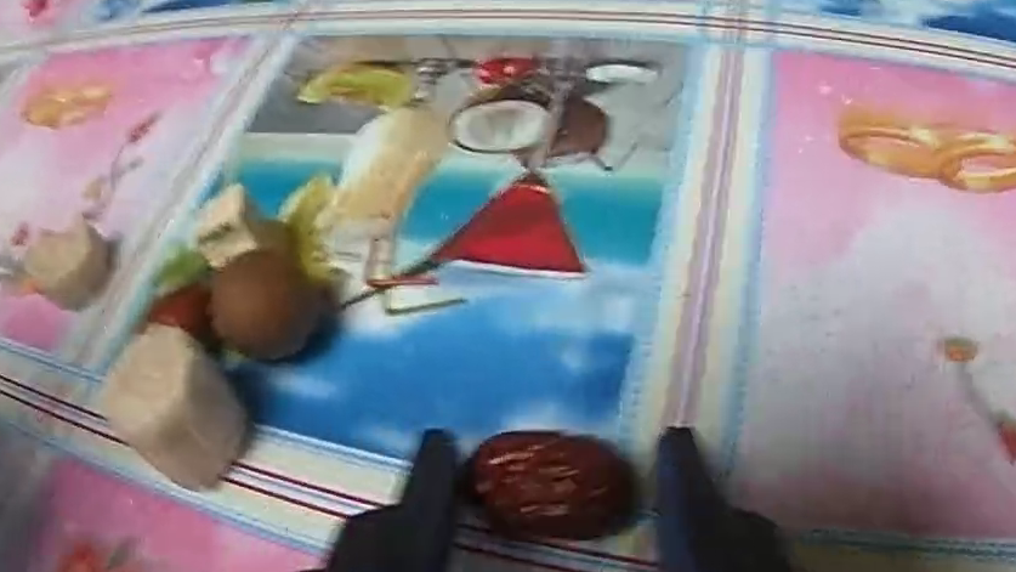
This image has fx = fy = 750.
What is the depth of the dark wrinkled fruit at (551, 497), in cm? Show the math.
Real size ≈ 1.7 cm
Endpoints: (551, 431), (551, 537)
Apparent size = 537 - 431 = 106 px
Distance = focal length · real size / apparent size = 750 · 1.7 / 106 = 12.0 cm
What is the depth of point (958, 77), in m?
0.18
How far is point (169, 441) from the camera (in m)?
0.12
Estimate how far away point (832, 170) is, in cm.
16.4
